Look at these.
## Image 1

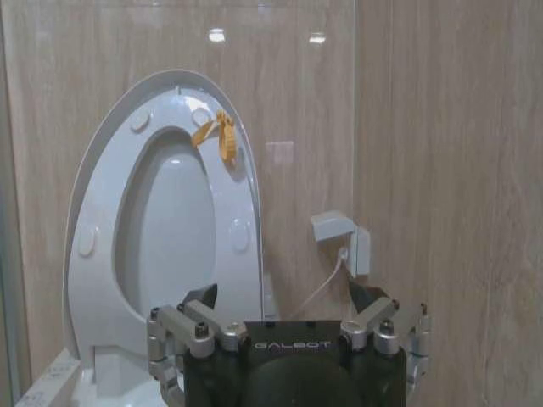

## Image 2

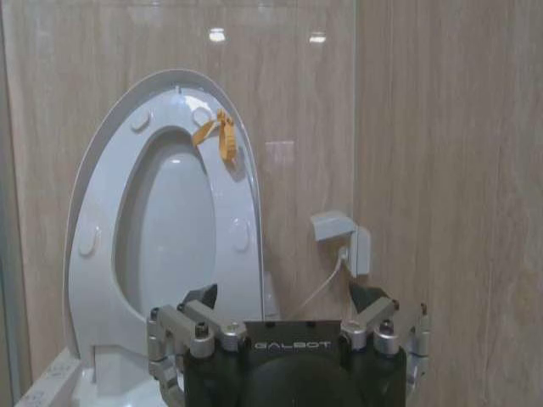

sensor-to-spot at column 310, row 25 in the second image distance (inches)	33.5
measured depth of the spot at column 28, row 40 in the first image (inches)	32.7
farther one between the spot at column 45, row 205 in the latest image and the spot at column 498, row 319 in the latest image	spot at column 45, row 205 in the latest image
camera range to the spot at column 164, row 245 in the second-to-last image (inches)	23.5
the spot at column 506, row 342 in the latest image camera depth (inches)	13.2
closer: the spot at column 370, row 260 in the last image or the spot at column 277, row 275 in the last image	spot at column 370, row 260 in the last image
